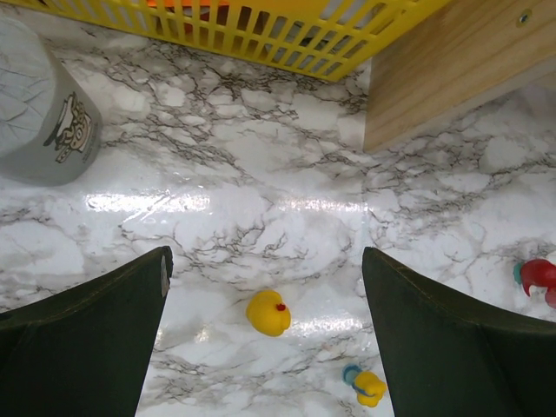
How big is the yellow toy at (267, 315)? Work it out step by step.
Real size ≈ 3.6 cm
Edge pixels: (255, 328), (282, 301)
Size in the image = √((282 - 255)² + (328 - 301)²) = 38 px
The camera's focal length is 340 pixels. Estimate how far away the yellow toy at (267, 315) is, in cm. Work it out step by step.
Distance = focal length × real size / size in the image = 340 × 3.6 / 38 = 32.2 cm
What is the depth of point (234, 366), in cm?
35.7
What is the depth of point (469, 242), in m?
0.431
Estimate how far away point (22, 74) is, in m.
0.227
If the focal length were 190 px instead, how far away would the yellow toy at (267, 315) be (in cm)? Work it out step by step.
Distance = focal length × real size / size in the image = 190 × 3.6 / 38 = 18.0 cm
